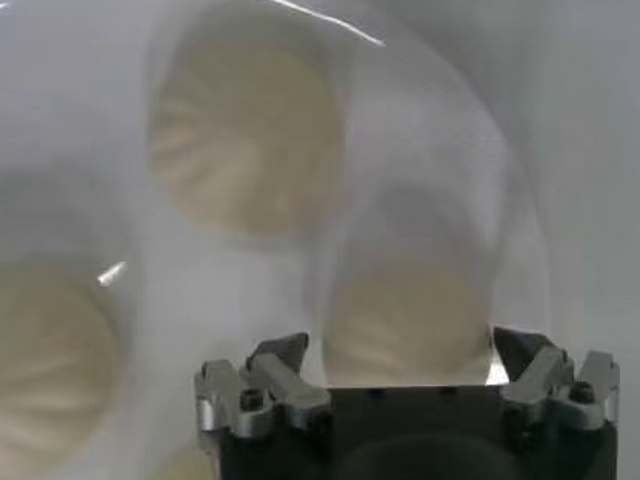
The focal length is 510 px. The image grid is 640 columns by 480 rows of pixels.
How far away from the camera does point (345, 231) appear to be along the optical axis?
0.236 metres

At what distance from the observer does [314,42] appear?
0.215 meters

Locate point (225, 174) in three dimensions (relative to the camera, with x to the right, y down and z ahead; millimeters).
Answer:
(-40, -28, 227)

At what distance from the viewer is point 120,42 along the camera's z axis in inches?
8.22

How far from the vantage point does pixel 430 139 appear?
22.6 cm

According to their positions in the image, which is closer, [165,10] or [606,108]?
[165,10]

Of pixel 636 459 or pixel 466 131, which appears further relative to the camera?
pixel 636 459

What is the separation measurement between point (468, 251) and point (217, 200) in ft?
0.384

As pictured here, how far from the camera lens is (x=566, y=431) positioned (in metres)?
0.138

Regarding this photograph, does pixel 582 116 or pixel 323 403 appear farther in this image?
pixel 582 116

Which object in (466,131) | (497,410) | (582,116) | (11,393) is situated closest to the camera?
(497,410)

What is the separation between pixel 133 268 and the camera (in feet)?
0.747

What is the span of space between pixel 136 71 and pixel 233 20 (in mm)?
44

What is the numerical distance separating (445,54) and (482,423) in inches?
6.90

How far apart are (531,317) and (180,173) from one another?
17.4 cm

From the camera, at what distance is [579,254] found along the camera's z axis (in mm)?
259

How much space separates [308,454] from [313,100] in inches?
5.69

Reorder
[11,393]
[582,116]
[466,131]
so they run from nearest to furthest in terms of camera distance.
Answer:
1. [11,393]
2. [466,131]
3. [582,116]

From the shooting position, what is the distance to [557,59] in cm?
24.9

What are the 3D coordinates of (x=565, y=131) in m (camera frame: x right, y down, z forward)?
(0.130, -0.058, 0.252)

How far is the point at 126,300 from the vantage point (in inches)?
8.99

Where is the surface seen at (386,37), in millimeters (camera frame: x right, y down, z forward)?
(29, -87, 214)

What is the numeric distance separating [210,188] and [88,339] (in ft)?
0.249
